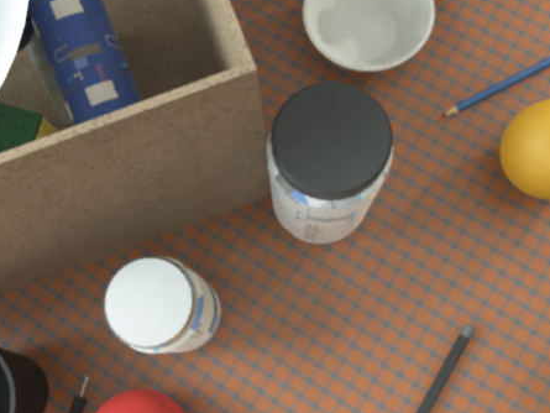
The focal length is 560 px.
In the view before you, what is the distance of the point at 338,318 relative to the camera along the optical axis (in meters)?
0.448

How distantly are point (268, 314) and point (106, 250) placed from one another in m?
0.143

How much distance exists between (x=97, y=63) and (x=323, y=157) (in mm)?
177

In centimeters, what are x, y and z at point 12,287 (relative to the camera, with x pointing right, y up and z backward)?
(-21.8, -6.7, -45.2)

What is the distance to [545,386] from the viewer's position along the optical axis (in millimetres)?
432

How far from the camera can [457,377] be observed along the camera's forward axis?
0.435 meters

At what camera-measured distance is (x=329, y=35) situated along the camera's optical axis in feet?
1.655

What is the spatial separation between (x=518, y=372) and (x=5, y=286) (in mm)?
413

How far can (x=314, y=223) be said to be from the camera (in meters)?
0.386

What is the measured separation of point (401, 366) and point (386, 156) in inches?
7.59

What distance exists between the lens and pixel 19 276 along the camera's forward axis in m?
0.429

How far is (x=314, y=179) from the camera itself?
12.87 inches

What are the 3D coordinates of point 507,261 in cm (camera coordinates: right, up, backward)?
(18.8, -4.5, -45.6)

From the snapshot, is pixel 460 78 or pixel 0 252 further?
pixel 460 78

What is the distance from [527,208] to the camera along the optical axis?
467mm
